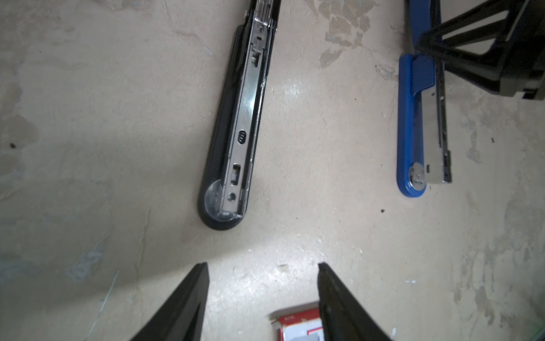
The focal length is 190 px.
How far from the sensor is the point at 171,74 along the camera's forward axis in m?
0.138

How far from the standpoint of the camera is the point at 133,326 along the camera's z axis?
0.120 meters

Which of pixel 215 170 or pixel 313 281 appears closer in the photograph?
pixel 215 170

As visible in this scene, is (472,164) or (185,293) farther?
(472,164)

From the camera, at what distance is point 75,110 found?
0.115 meters

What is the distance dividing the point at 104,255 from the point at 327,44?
24.9 centimetres

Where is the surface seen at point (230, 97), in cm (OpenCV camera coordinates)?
(-3.2, -5.2, 14.2)

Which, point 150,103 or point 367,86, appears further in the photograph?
point 367,86

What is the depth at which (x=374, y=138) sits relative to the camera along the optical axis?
8.27 inches

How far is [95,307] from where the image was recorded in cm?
11.3

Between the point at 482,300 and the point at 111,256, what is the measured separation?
0.396m

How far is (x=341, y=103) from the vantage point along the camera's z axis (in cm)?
19.6

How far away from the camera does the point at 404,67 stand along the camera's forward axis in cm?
22.7

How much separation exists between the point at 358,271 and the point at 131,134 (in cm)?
22.1

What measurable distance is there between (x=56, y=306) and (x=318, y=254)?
7.10 inches

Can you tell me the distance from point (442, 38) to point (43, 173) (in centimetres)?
36.2

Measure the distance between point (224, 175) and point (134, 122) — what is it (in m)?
0.074

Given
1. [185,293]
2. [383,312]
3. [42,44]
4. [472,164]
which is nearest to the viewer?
[185,293]

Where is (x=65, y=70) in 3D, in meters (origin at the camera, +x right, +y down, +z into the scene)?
(-0.134, -0.061, 0.114)

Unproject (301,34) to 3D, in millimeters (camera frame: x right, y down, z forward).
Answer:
(28, -123, 184)

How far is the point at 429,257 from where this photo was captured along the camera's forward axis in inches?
8.94

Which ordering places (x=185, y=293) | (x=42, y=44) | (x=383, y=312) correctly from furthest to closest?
1. (x=383, y=312)
2. (x=42, y=44)
3. (x=185, y=293)

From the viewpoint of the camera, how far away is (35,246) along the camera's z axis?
104 mm
